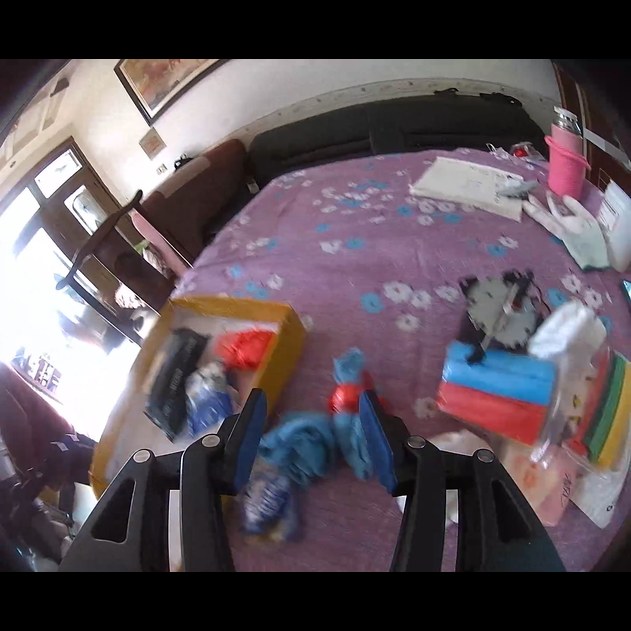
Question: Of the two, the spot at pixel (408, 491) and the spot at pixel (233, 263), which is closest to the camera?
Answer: the spot at pixel (408, 491)

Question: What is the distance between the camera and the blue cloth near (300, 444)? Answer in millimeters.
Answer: 147 mm

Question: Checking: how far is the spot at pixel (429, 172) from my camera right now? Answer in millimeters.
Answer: 342 mm

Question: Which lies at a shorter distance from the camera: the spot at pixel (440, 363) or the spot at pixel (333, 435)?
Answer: the spot at pixel (333, 435)

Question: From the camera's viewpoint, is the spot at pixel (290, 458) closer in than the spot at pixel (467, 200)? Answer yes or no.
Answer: yes

